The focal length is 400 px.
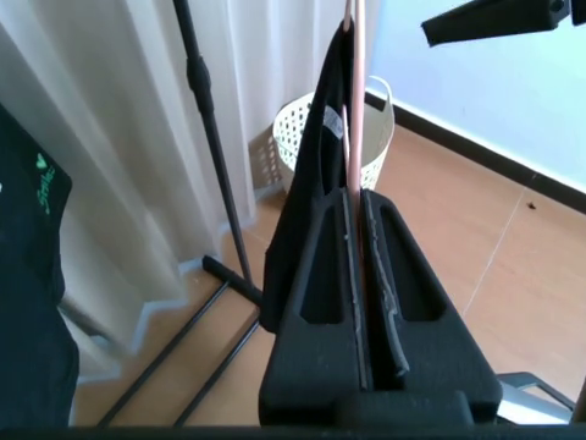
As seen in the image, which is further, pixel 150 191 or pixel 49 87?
pixel 150 191

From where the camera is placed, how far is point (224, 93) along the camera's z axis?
1035mm

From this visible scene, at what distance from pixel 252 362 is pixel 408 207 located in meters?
0.824

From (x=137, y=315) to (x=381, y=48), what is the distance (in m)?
1.334

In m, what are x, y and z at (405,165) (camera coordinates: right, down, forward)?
(0.489, -0.235, 1.696)

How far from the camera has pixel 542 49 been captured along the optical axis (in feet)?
3.968

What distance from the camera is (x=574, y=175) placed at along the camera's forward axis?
141.5 centimetres

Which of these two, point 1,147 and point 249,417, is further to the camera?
point 249,417

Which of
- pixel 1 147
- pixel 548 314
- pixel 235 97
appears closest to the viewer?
pixel 1 147

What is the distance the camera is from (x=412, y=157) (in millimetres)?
1726

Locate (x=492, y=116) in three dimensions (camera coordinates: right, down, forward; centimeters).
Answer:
(77.2, -39.9, 148.3)

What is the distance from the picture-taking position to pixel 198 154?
3.841 feet

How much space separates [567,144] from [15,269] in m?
1.608

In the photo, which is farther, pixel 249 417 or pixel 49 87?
pixel 249 417

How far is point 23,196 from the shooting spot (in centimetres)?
60.8

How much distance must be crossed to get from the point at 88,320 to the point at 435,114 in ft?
4.753

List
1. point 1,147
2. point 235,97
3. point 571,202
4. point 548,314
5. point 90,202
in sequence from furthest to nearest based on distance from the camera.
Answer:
point 571,202
point 548,314
point 235,97
point 90,202
point 1,147

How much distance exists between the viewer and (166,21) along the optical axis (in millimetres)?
849

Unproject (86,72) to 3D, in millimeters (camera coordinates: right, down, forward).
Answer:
(-372, -266, 753)

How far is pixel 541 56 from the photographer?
4.021 feet

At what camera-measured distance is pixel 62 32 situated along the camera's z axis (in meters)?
0.685

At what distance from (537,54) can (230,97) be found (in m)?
0.997

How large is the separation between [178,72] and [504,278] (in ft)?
3.977
